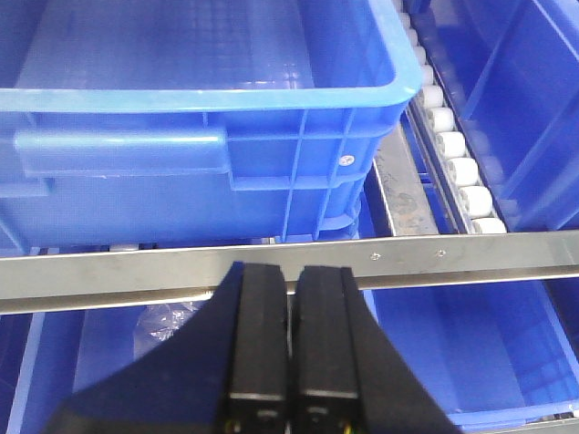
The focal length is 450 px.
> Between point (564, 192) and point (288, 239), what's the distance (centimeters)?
around 21.2 centimeters
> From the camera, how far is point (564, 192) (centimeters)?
around 34.9 centimeters
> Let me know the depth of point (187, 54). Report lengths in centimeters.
around 48.9 centimeters
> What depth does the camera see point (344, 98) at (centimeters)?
around 23.6 centimeters
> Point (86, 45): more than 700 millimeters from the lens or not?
no
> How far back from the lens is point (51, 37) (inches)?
around 19.1 inches
